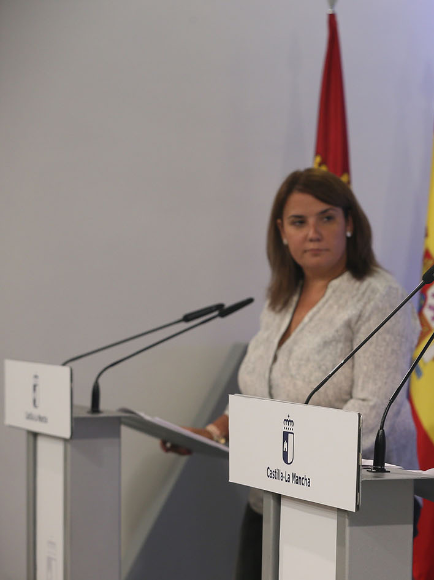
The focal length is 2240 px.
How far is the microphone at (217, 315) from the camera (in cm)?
406.5
